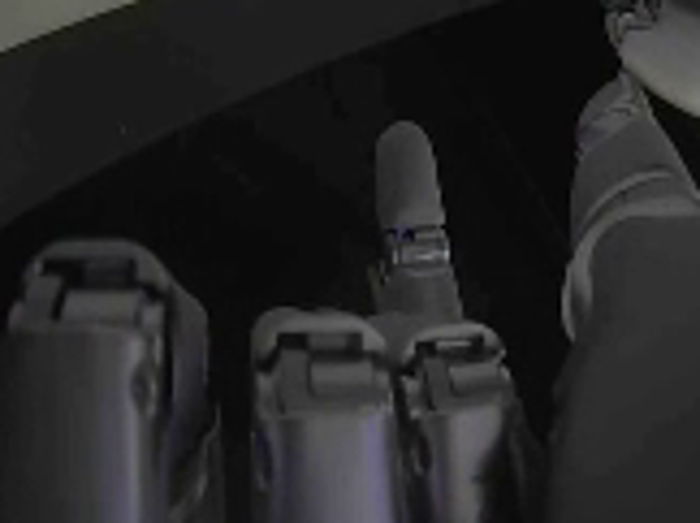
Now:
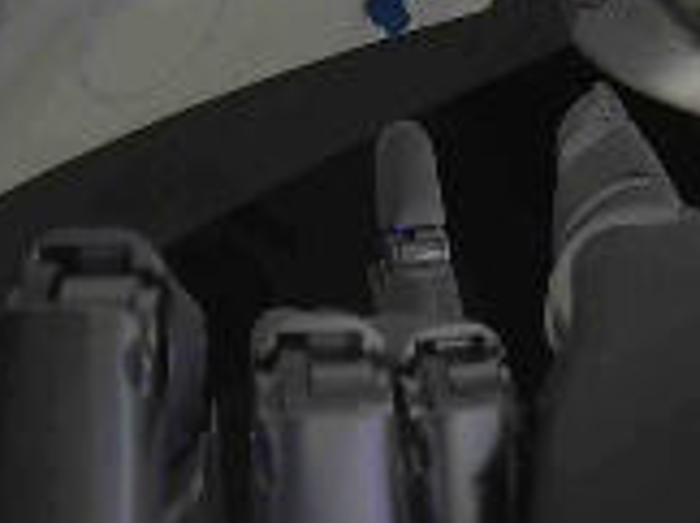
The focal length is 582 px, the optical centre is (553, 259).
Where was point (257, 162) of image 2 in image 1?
[235, 62]
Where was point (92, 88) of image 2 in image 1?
out of view
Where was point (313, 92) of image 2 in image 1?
out of view
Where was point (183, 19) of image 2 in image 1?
out of view
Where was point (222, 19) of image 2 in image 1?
out of view
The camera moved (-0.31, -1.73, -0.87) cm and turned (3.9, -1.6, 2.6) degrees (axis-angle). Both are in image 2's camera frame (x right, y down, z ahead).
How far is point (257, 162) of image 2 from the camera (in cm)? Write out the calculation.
In image 1: (235, 62)
Lens distortion: too large to triangulate
Estimated depth ≈ 35.4 cm
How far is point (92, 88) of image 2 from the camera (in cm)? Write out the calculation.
In image 1: out of view, so can't triangulate
Estimated depth ≈ 17.4 cm
